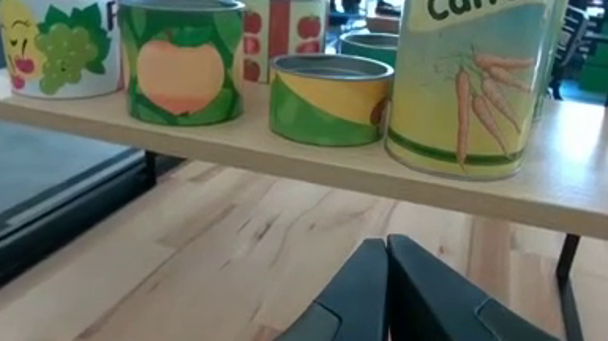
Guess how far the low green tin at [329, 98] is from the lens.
roughly 233 mm
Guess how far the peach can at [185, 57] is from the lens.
roughly 245 mm
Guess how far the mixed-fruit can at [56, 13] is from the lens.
roughly 269 mm
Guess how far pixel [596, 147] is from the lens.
roughly 263 mm
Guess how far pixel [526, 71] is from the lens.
roughly 200 mm
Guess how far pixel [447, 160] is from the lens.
roughly 212 mm
